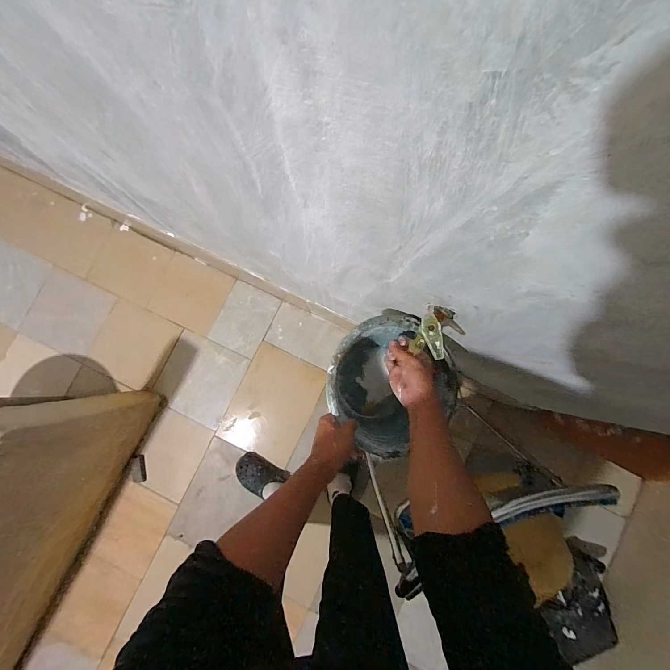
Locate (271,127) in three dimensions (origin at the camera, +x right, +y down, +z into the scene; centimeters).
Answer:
(-5.4, -17.7, 28.2)

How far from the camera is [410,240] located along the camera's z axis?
36.2cm

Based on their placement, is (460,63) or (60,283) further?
(60,283)

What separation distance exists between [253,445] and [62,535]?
657 mm

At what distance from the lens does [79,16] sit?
0.861ft

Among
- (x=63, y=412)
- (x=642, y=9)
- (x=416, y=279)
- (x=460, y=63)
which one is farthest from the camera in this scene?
(x=63, y=412)

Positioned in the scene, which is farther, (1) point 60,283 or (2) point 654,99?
(1) point 60,283

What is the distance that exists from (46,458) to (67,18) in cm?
96.5

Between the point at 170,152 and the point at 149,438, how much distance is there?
1.177m

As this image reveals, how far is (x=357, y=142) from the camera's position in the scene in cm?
24.9

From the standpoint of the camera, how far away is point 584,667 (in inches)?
43.50

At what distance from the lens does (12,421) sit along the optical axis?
711mm

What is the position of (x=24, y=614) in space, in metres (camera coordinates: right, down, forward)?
(-1.054, 0.948, 1.121)

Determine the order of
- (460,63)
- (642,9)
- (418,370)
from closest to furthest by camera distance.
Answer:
(642,9)
(460,63)
(418,370)

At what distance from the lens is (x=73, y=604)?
1.249 m

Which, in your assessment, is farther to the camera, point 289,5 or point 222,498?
point 222,498

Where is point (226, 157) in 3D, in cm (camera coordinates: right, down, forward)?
(-12.3, -20.1, 37.4)

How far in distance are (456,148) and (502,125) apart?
34mm

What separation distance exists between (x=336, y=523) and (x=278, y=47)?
1179mm

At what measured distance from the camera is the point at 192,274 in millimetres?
1378

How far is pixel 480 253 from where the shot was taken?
319 millimetres

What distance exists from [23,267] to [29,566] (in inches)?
43.67

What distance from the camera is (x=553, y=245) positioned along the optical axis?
261mm
